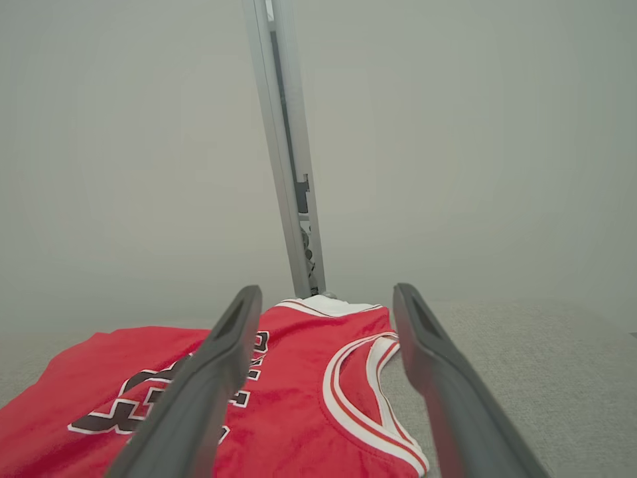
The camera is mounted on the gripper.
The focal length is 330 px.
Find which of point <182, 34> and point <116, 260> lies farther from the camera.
point <116, 260>
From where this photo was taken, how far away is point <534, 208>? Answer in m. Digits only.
0.633
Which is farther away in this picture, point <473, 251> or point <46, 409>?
point <473, 251>
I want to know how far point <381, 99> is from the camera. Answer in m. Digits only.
0.587
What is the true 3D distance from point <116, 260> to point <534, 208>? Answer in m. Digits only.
0.864
